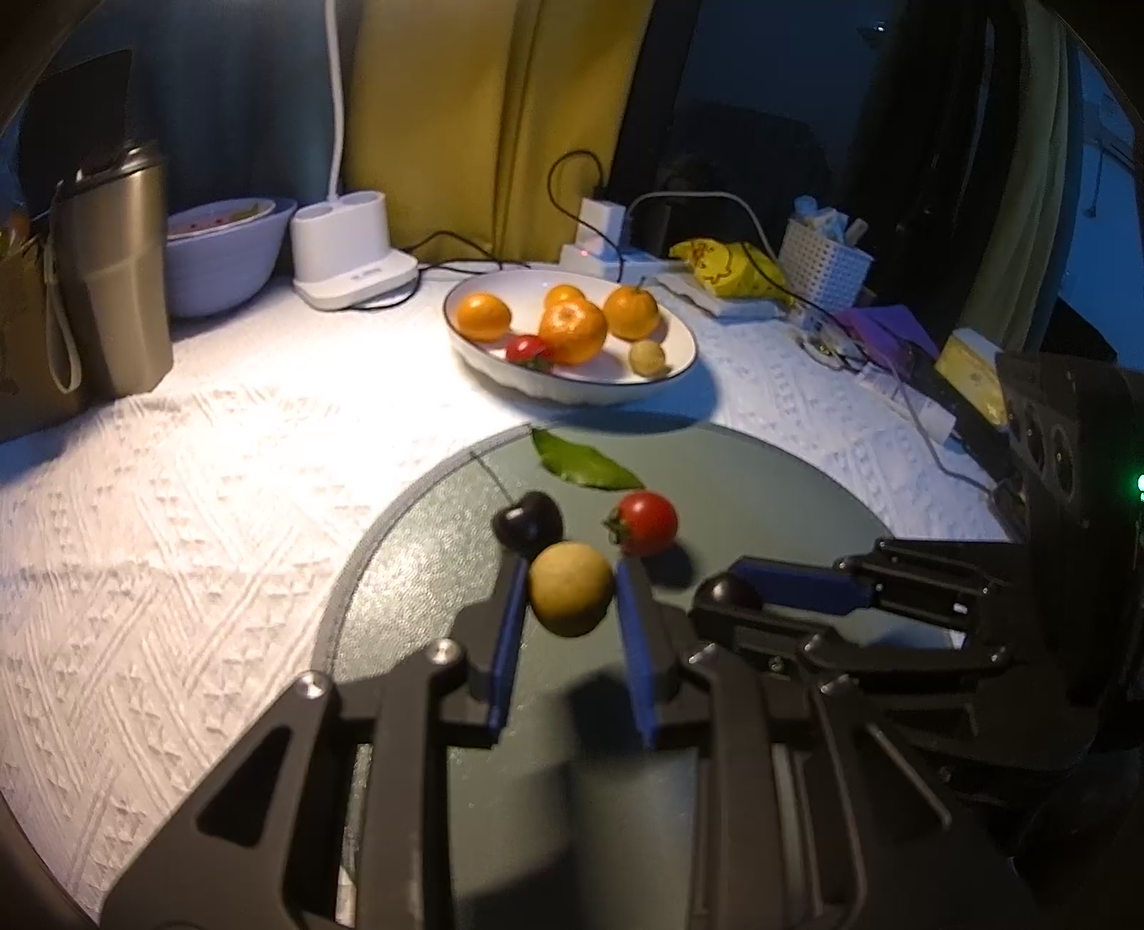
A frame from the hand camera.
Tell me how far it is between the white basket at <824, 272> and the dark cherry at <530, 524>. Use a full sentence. From the white basket at <824, 272> to the dark cherry at <530, 524> it is 0.508m.
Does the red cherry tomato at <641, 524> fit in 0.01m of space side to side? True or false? False
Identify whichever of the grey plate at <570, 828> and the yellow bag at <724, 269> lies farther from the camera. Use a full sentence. Depth comparison of the grey plate at <570, 828> and the yellow bag at <724, 269>: the farther is the yellow bag.
